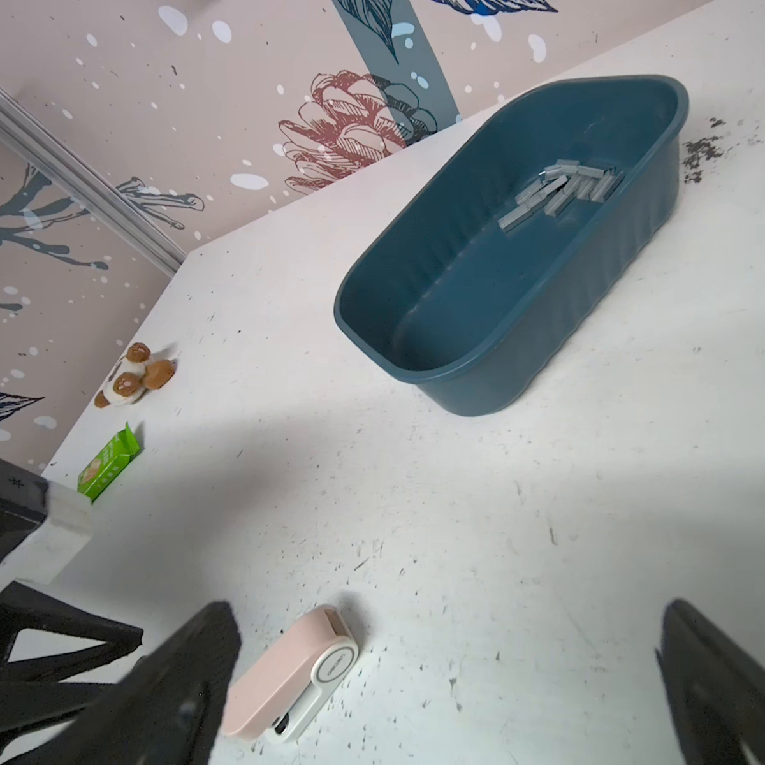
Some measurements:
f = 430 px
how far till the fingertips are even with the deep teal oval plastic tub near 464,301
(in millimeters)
273 mm

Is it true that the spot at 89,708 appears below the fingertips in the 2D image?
yes

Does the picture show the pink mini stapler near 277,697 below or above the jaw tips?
below

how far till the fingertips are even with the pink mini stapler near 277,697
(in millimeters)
60 mm

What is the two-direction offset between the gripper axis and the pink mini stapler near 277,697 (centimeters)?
8.1 cm to the left, 13.7 cm down

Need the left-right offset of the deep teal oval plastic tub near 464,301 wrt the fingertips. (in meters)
0.017 m to the right

